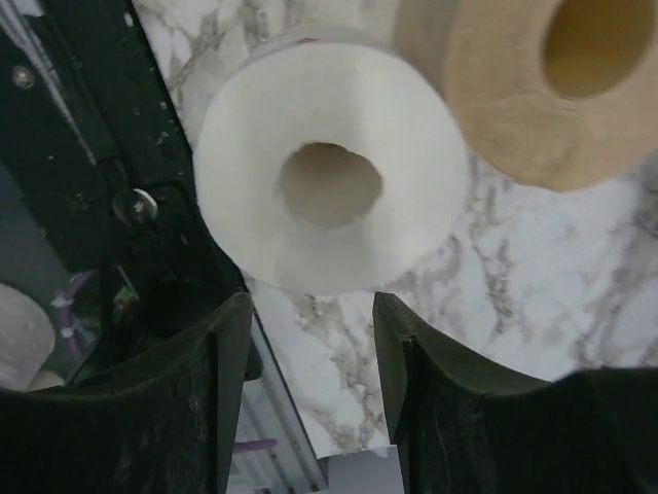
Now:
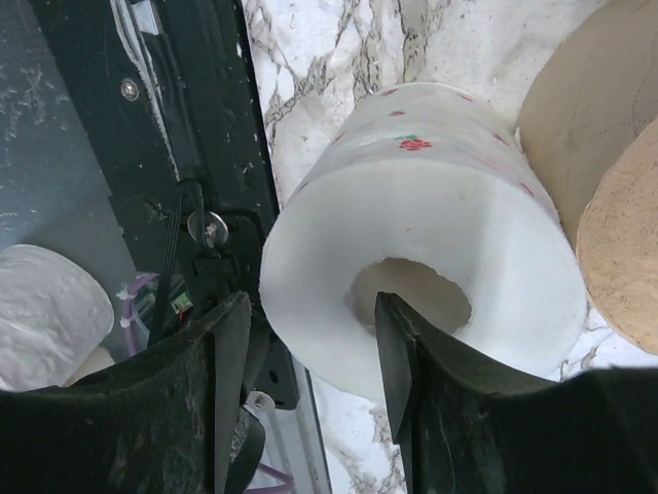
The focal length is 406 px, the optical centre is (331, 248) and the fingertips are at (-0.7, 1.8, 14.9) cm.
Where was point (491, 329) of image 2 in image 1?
[402, 194]
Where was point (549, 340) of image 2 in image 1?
[449, 191]
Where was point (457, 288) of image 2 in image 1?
[365, 161]
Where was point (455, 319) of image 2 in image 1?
[371, 192]
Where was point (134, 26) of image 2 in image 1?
[13, 8]
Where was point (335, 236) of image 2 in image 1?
[255, 134]
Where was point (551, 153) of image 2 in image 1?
[417, 46]
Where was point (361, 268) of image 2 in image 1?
[283, 159]
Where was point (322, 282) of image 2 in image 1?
[251, 180]
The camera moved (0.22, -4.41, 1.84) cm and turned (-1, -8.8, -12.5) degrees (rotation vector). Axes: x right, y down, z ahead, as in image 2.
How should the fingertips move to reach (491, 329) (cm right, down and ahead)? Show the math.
Match in image 1: (402, 194)
Lens distortion: small
Corrected for the turn = (402, 194) rotated by (1, 8.8, 12.5) degrees = (480, 209)
Parallax in y = 209 - 329 = -120 px
Pixels from centre = 209 - 248 = -39 px
Depth = (focal length * move down - pixels from centre * move ahead) / parallax = (406 * (-4.41) - (-39) * 1.84) / (-120) = (-1790.46 - (-71.76)) / (-120) = -1718.7 / (-120) = 14.3 cm
Right of the camera = (x - centre x) * depth / focal length = (491 - 331) * 14.3 / 406 = 5.6 cm
Down from the camera = (y - centre y) * depth / focal length = (329 - 248) * 14.3 / 406 = 2.9 cm
From the fingertips = (right, down, depth) - fingertips = (5.6, 2.9, 14.3) - (-0.7, 1.8, 14.9) = (6.3, 1.1, -0.6) cm
Between the fingers? no
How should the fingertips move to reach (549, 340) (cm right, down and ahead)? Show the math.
Match in image 1: (449, 191)
Lens distortion: small
Corrected for the turn = (449, 191) rotated by (1, 8.8, 12.5) degrees = (531, 216)
Parallax in y = 216 - 340 = -124 px
Pixels from centre = 216 - 248 = -32 px
Depth = (focal length * move down - pixels from centre * move ahead) / parallax = (406 * (-4.41) - (-32) * 1.84) / (-124) = (-1790.46 - (-58.88)) / (-124) = -1731.58 / (-124) = 14.0 cm
Right of the camera = (x - centre x) * depth / focal length = (549 - 331) * 14.0 / 406 = 7.5 cm
Down from the camera = (y - centre y) * depth / focal length = (340 - 248) * 14.0 / 406 = 3.2 cm
From the fingertips = (right, down, depth) - fingertips = (7.5, 3.2, 14.0) - (-0.7, 1.8, 14.9) = (8.2, 1.4, -0.9) cm
Between the fingers? no
